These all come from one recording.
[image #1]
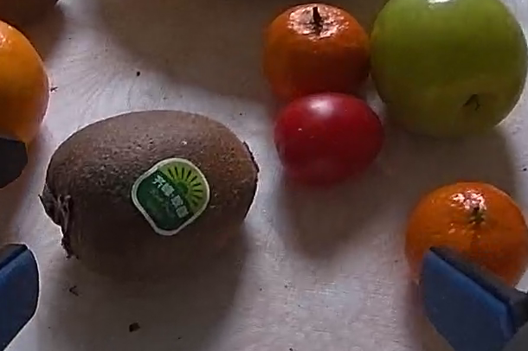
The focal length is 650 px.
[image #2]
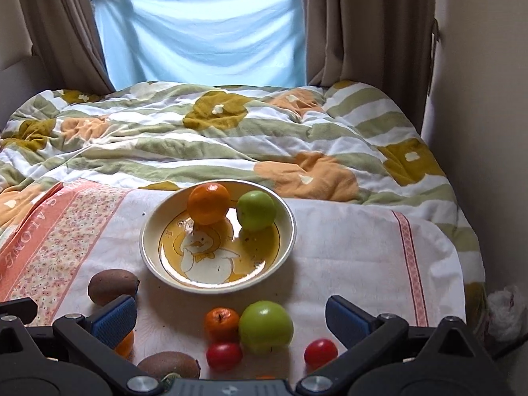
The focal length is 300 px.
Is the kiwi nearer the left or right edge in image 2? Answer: Left
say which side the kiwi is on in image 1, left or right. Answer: Left
